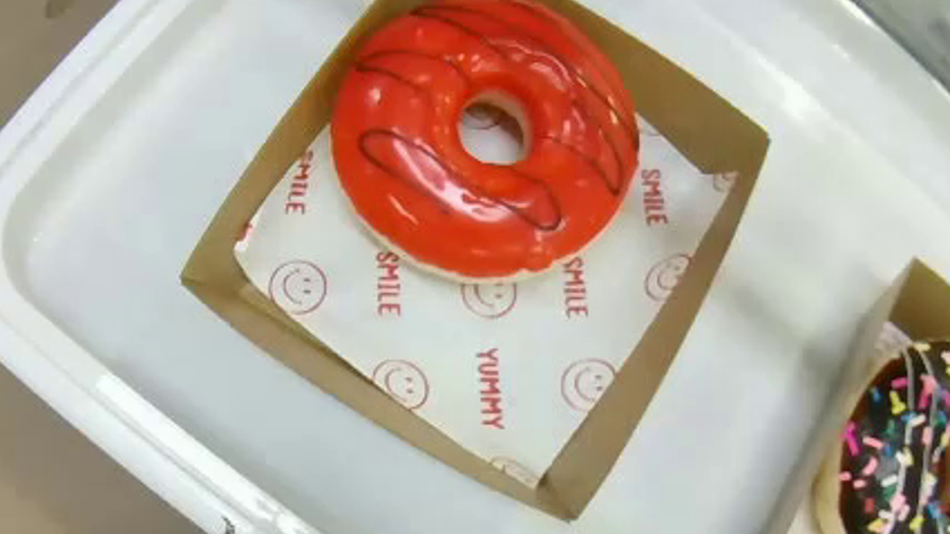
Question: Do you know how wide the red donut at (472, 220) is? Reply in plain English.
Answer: My estimate is 8.8 centimetres.

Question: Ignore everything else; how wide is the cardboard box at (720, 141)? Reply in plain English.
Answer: The cardboard box at (720, 141): about 13.4 centimetres.

